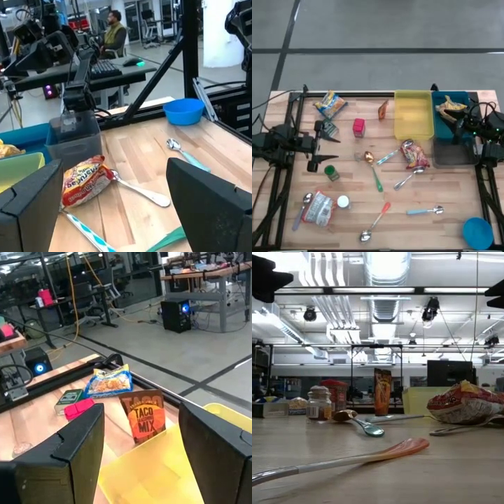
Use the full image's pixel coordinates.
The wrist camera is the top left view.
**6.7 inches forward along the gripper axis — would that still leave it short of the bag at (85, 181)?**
yes

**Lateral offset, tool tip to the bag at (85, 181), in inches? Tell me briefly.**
Should be 1.1 inches left.

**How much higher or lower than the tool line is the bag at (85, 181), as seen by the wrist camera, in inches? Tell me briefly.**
You need 7.3 inches down.

